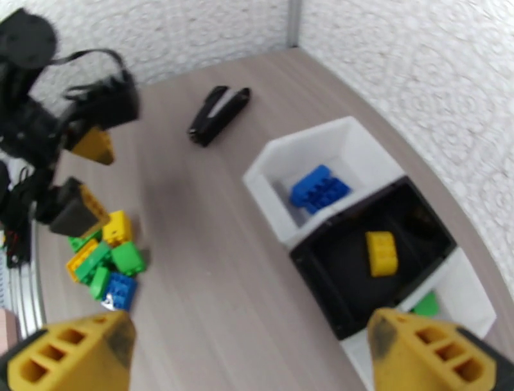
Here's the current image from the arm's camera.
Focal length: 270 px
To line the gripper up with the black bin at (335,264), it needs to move 4.0 in to the right.
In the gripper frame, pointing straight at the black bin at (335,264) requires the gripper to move down.
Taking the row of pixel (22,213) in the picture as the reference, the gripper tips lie below it.
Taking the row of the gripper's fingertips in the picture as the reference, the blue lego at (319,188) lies above it.
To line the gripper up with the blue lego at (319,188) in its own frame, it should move 3.4 in to the right and 2.8 in down.
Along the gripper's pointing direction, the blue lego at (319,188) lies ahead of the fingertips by 10.6 in.
